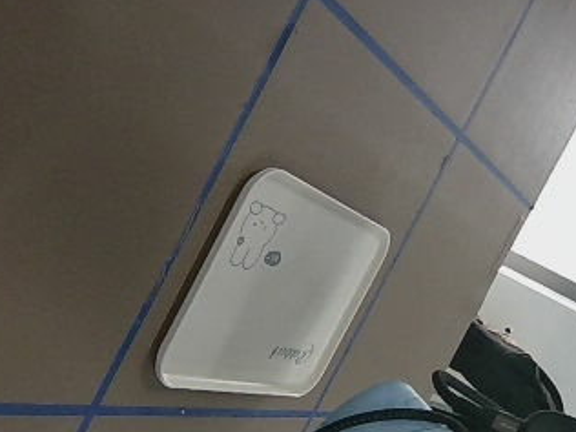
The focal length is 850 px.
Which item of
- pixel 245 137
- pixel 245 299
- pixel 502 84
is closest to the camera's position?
pixel 245 137

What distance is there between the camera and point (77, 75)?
0.571 meters

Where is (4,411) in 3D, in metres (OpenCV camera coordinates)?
(-0.210, 0.146, 0.646)

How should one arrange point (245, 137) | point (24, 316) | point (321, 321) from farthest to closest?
point (321, 321), point (245, 137), point (24, 316)

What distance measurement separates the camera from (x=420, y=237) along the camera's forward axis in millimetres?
1076

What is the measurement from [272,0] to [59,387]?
346 mm

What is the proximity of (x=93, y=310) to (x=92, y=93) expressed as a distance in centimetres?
17.9

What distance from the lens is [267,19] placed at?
68.4 cm

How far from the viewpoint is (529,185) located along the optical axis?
4.278 feet

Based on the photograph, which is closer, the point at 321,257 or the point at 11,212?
the point at 11,212

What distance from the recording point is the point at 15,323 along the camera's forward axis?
0.621 m

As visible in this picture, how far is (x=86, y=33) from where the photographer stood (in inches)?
22.18

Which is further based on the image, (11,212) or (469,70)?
(469,70)

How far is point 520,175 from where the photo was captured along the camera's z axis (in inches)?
49.32

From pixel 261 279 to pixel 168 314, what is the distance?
11.7cm

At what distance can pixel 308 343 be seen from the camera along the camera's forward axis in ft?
3.161

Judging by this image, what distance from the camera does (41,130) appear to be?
0.568m

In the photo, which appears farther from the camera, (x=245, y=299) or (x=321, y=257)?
(x=321, y=257)

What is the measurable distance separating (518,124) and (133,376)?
2.207ft

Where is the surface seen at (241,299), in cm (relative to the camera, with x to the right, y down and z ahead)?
(-4.4, 8.1, 81.9)

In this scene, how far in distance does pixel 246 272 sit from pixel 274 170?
0.105 metres

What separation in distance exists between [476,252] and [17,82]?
33.56 inches

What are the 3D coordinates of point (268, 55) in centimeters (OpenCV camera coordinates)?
(-1.4, -12.9, 70.3)
